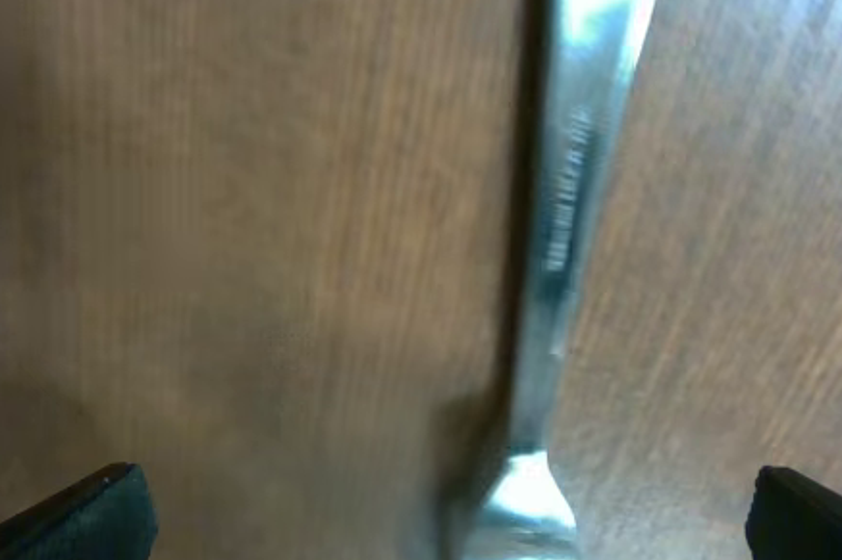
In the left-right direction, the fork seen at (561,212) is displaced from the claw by 2 cm right.
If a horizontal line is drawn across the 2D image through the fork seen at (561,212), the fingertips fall below it.
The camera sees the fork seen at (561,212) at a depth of 12 cm.
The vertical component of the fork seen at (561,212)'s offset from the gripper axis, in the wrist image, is 3 cm up.
